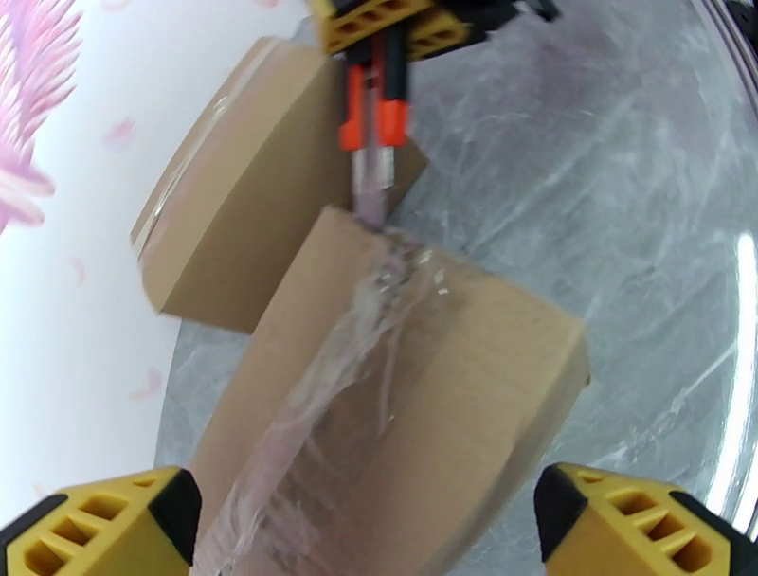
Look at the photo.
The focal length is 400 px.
Would the smaller box at pixel (241, 194) remain out ahead of the end effector after it moves 39 centimetres forward? Reply YES or NO.
NO
Determine whether the gripper is lined up with the smaller box at pixel (241, 194) to a tolerance of 5 centimetres. Reply YES or NO.
NO
